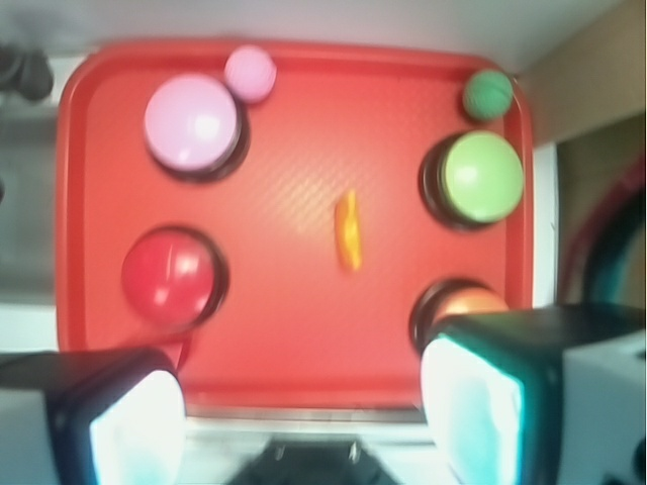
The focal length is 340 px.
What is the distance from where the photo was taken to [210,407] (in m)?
0.27

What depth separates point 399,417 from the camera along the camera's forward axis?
27.0cm

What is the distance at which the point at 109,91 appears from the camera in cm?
26.4

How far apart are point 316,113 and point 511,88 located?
6.20 inches

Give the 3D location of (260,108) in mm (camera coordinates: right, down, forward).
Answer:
(-39, -114, 271)

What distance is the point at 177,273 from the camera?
9.22 inches

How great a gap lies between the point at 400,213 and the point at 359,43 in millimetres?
140

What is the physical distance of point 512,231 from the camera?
0.28 metres

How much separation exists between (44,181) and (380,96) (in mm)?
291

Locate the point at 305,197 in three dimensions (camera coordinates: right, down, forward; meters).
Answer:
(-0.001, -0.041, 0.274)

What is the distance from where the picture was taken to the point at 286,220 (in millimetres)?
273

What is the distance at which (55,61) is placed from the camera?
0.26m

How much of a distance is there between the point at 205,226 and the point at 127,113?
0.373 ft

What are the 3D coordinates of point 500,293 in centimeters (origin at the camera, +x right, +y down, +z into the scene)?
(16.9, 4.0, 28.5)

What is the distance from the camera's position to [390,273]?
0.28m

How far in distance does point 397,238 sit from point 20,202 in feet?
1.05

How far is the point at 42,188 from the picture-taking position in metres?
0.26

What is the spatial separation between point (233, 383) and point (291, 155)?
19.3 centimetres
